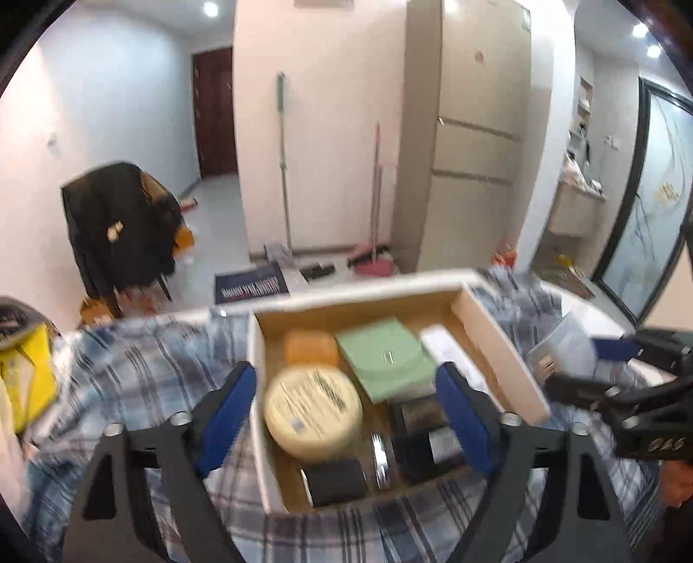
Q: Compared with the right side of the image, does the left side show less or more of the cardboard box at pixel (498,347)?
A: less
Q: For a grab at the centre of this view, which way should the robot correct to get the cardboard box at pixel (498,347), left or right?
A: right
